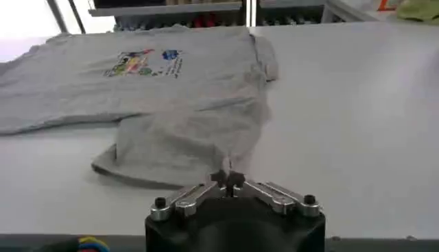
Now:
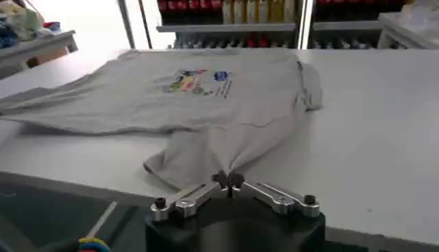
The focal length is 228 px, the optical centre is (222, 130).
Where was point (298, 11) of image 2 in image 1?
out of view
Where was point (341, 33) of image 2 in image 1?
[288, 12]
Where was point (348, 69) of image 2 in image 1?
[297, 44]
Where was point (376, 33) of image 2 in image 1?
[320, 10]
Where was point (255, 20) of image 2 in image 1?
[199, 0]
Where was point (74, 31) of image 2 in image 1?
out of view
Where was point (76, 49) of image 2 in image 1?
out of view
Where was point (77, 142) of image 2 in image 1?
out of view
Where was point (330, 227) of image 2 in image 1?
hidden
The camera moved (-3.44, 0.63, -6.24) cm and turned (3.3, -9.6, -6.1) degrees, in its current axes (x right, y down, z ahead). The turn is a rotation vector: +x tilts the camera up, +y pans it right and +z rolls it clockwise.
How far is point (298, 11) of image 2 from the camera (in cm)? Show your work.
Match in image 1: out of view, so can't triangulate
Depth ≈ 124.0 cm
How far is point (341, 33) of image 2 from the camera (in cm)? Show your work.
Match in image 1: (288, 12)
Lens distortion: small
With the camera's turn undone = (288, 12) rotated by (-3.3, 9.6, 6.1) degrees = (342, 31)
Parallax in y = 31 - 33 = -2 px, too small to triangulate
Depth ≈ 143.2 cm
